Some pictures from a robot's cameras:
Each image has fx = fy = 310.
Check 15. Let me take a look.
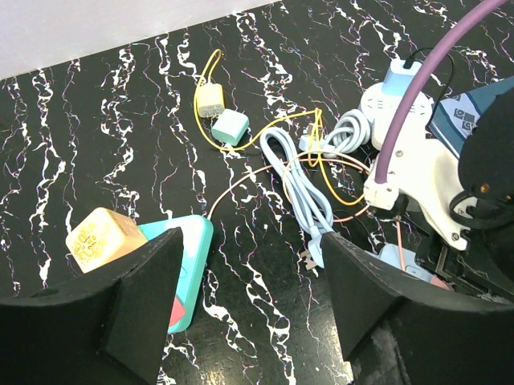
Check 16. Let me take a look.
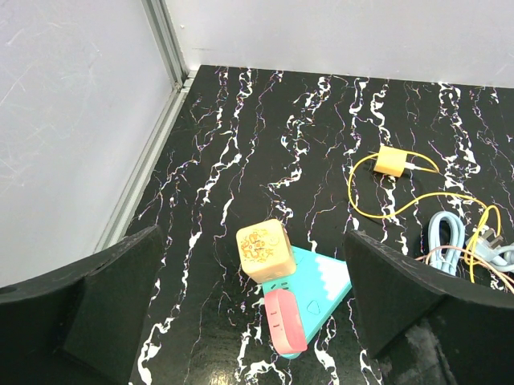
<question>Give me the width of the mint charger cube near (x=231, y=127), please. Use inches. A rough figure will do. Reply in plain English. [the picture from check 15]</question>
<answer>The breadth of the mint charger cube near (x=231, y=127) is about 2 inches.</answer>
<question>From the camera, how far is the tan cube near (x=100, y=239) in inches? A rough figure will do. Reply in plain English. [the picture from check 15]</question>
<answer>The picture puts the tan cube near (x=100, y=239) at a depth of 13 inches.</answer>
